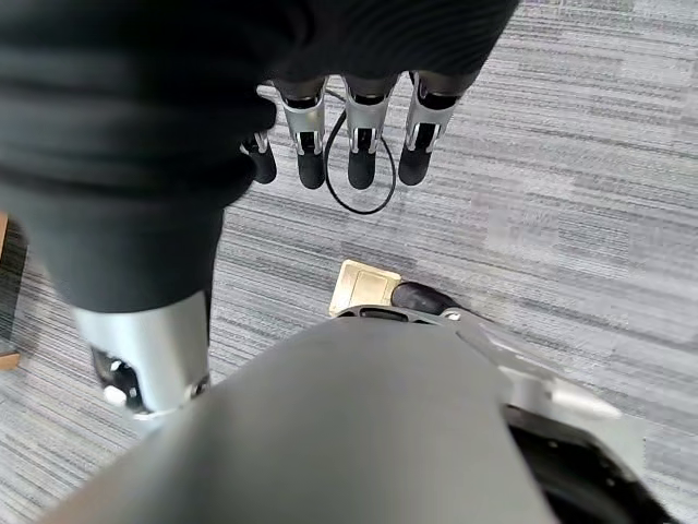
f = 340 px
Operator: What distance is the spot at pixel (447, 105) from the camera at? I need it in millimeters.
Robot: About 116 mm
Operator: Which of the spot at pixel (618, 257) or the spot at pixel (384, 106) is the shorter distance from the camera?
Robot: The spot at pixel (384, 106)
Operator: please estimate depth for the spot at pixel (340, 476)
I need it in millimeters.
Robot: About 64 mm
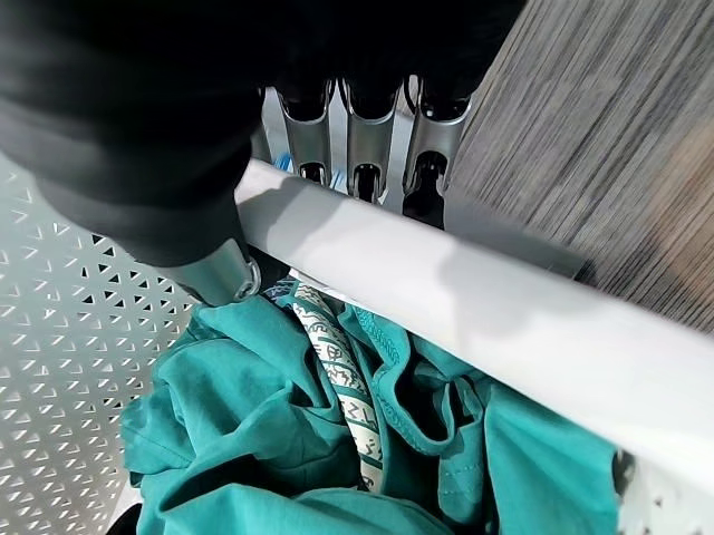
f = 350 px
Operator: What distance is the spot at pixel (146, 188) from the camera at? I need it in millimeters.
Robot: About 51 mm
Operator: Which of the spot at pixel (560, 173) or the spot at pixel (275, 396) is the shorter distance from the camera?
Robot: The spot at pixel (275, 396)
Operator: please estimate depth for the spot at pixel (546, 139)
I need it in millimeters.
Robot: About 786 mm
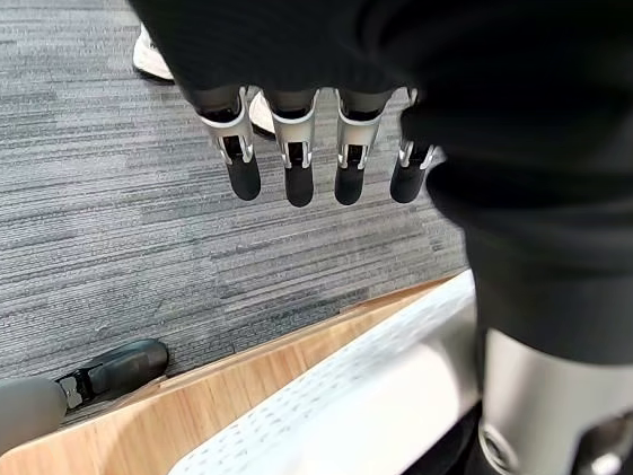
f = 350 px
Operator: What distance is the spot at pixel (172, 113) from the camera at? I need it in millimeters.
Robot: About 669 mm
Operator: Which of the spot at pixel (98, 228) or the spot at pixel (200, 88) is the shorter distance from the camera?
Robot: The spot at pixel (200, 88)
Operator: please estimate depth for the spot at pixel (519, 472)
I need it in millimeters.
Robot: About 58 mm
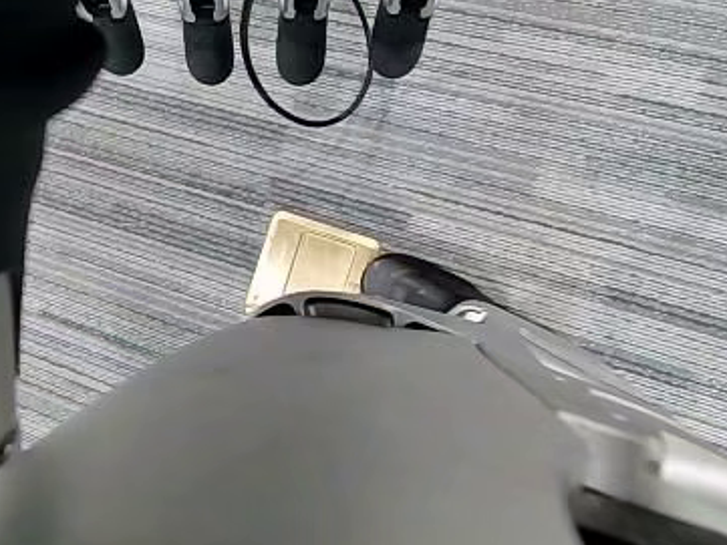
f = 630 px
Operator: What distance is the spot at pixel (621, 310) from the camera at? I need it in millimeters.
Robot: About 593 mm
Operator: Which of the spot at pixel (204, 393) or the spot at pixel (484, 365) is the shorter distance from the camera?
Robot: The spot at pixel (204, 393)
Operator: please estimate depth for the spot at pixel (361, 539)
I need it in millimeters.
Robot: About 80 mm
